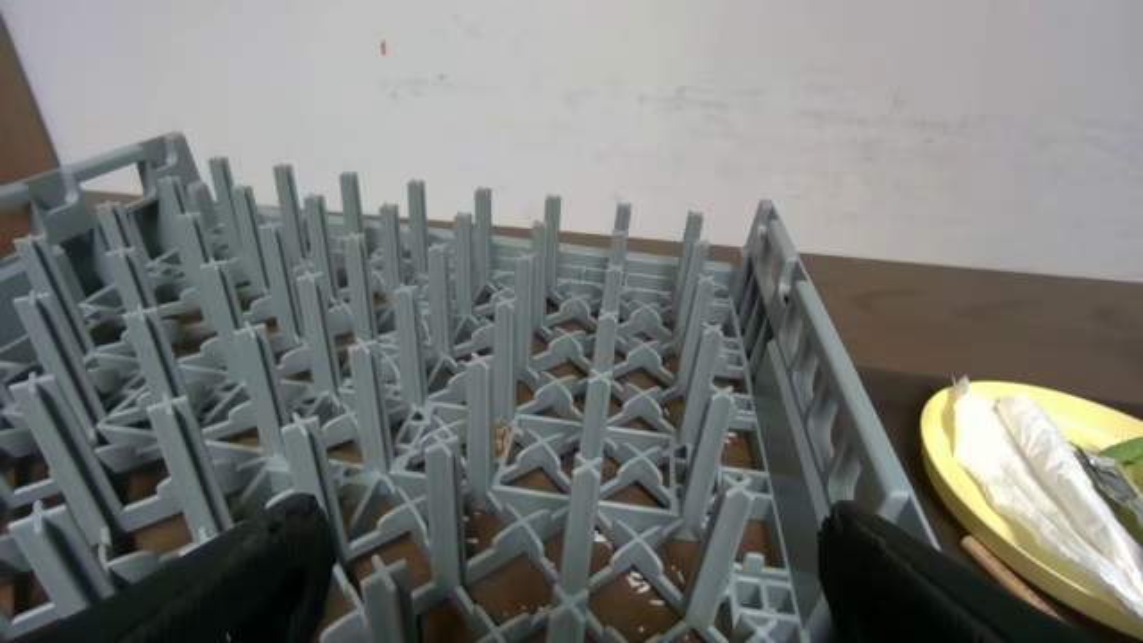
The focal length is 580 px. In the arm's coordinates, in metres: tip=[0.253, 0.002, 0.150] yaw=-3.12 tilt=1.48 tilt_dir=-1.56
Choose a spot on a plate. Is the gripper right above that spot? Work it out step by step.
Plate: at (1093, 425)
Going straight down, the gripper lands: below the image
Offset right in the image ≈ 0.349 m
Offset up in the image ≈ 0.219 m
Image right, in the arm's axes = (cos(yaw), sin(yaw)) = (cos(-3.12), sin(-3.12)) = (-1.000, -0.022)
Image up, in the arm's axes = (-sin(yaw), cos(yaw)) = (0.022, -1.000)
Move = offset right * image right + offset up * image up = 0.349 * (-1.000, -0.022) + 0.219 * (0.022, -1.000) = (-0.344, -0.227) m
Target = tip + move = (0.253, 0.002) + (-0.344, -0.227) = (-0.091, -0.225) m
Distance to move = sqrt((-0.344)^2 + (-0.227)^2) = 0.412 m
Lined up (within 0.02 m)? 0.412 >= 0.02, so no
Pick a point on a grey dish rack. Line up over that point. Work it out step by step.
Grey dish rack: at (568, 422)
Going straight down, the gripper lands: below the image
Offset right in the image ≈ 0.010 m
Offset up in the image ≈ 0.196 m
Image right, in the arm's axes = (cos(yaw), sin(yaw)) = (cos(-3.12), sin(-3.12)) = (-1.000, -0.022)
Image up, in the arm's axes = (-sin(yaw), cos(yaw)) = (0.022, -1.000)
Move = offset right * image right + offset up * image up = 0.010 * (-1.000, -0.022) + 0.196 * (0.022, -1.000) = (-0.006, -0.196) m
Target = tip + move = (0.253, 0.002) + (-0.006, -0.196) = (0.247, -0.194) m
Distance to move = sqrt((-0.006)^2 + (-0.196)^2) = 0.196 m
Already lined up (within 0.02 m)? 0.196 >= 0.02, so no
